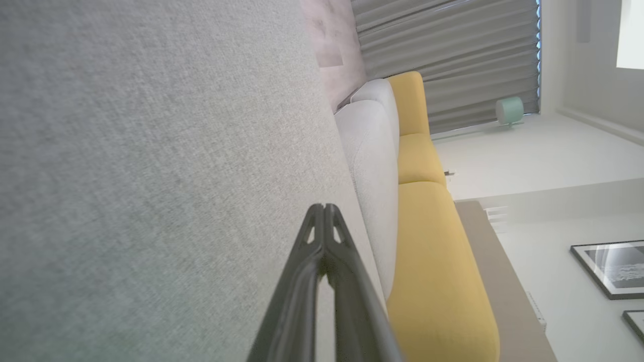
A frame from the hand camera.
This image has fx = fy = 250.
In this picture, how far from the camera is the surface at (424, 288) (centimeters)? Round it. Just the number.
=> 91
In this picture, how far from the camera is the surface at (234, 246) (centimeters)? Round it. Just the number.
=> 15
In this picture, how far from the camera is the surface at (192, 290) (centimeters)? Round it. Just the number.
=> 13
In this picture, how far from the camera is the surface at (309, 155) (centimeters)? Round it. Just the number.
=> 26
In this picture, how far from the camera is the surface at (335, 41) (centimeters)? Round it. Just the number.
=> 204
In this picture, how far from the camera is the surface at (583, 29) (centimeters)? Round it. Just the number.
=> 239
